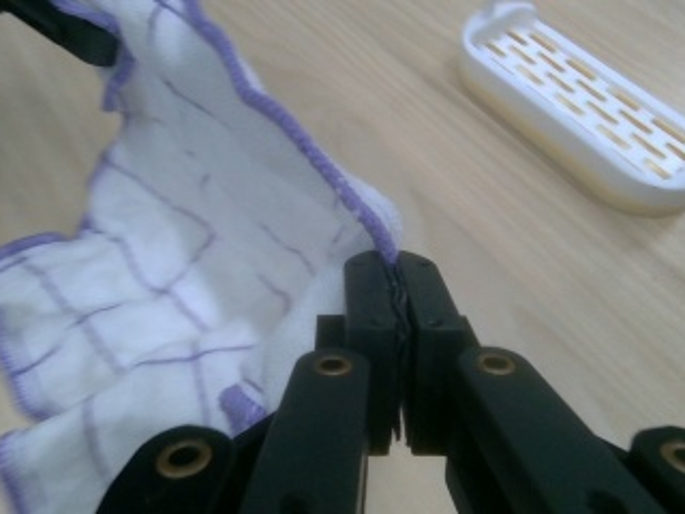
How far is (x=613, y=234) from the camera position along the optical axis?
24.2 cm

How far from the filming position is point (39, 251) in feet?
0.811

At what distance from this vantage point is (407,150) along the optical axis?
10.97 inches

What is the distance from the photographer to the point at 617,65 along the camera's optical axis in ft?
0.980

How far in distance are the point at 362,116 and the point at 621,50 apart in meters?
0.178

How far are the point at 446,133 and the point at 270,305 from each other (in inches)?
5.98

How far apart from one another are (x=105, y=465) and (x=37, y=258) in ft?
0.392

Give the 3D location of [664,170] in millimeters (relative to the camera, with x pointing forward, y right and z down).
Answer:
(244, 170, -46)

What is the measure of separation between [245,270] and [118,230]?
0.081 metres

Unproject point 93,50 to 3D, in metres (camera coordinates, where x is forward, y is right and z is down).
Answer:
(0.195, -0.105, -0.087)

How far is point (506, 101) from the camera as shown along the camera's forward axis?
0.898 ft

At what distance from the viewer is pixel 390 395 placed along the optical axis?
0.078 meters

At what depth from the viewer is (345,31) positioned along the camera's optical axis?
0.335m

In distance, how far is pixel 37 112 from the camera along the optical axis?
0.319 meters

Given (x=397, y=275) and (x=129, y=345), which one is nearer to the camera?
(x=397, y=275)

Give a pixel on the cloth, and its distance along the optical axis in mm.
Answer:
(168, 266), 240 mm

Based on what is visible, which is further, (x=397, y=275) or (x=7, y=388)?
(x=7, y=388)

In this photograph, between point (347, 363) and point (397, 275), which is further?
point (397, 275)
